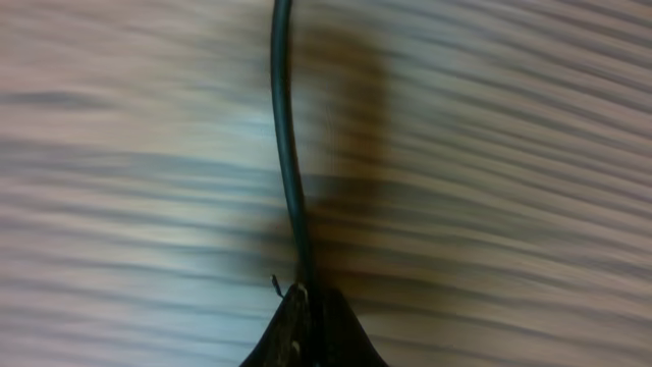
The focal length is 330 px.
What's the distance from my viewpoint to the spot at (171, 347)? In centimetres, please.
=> 10.3 cm
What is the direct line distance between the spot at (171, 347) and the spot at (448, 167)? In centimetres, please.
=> 9.9 cm
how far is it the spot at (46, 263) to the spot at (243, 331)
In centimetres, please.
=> 6.1 cm
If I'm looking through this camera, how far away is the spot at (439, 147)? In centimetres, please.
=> 8.7 cm
